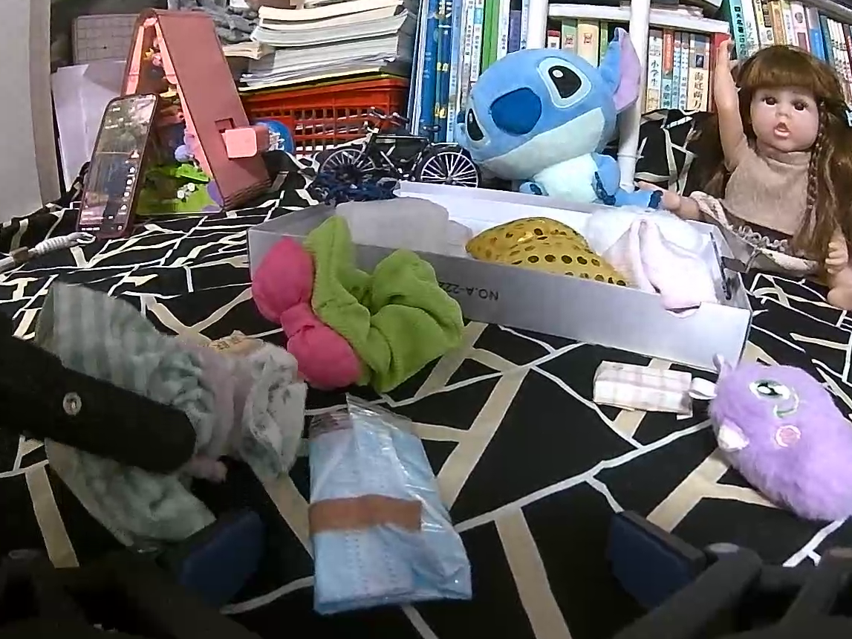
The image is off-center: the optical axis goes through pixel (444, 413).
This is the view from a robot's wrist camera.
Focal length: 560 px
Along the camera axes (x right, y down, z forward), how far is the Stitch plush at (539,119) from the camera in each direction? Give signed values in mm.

(87, -229, 439)

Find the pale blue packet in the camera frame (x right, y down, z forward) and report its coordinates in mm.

(-12, 44, 143)

